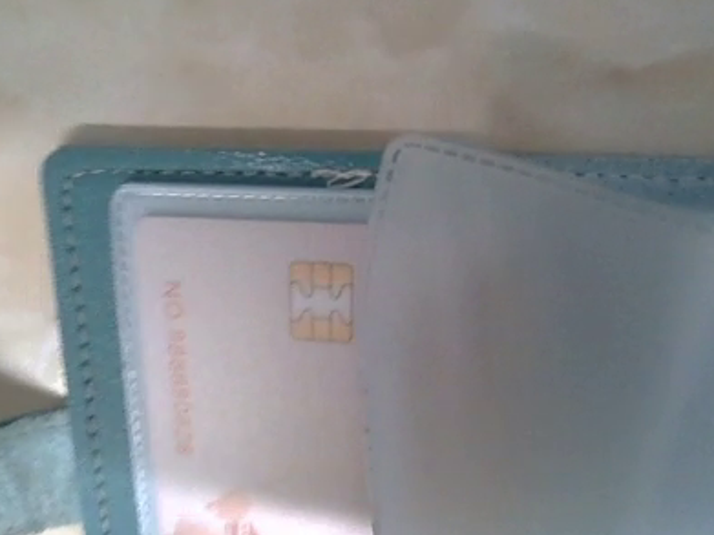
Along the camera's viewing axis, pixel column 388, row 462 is 107 mm out.
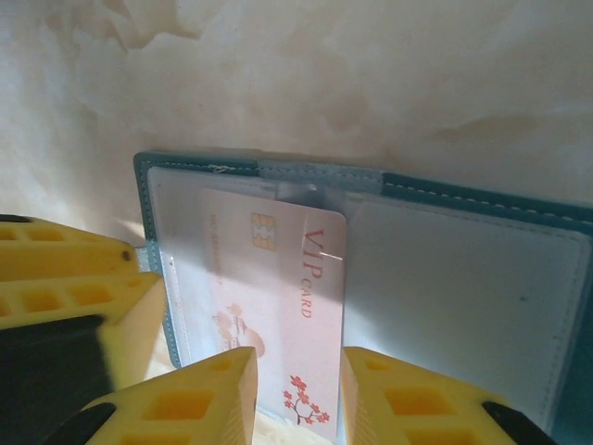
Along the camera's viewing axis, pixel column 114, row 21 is 130 mm out.
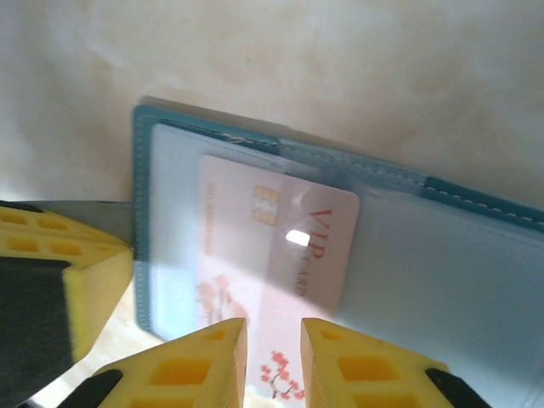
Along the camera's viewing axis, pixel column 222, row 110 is 109 mm out.
